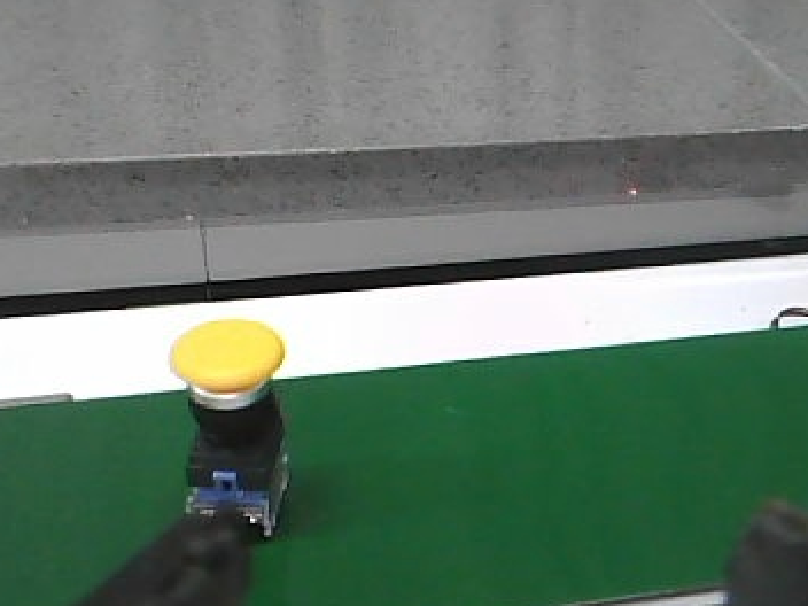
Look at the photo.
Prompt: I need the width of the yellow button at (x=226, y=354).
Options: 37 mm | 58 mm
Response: 37 mm

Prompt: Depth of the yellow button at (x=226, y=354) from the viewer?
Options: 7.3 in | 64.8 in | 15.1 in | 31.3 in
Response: 15.1 in

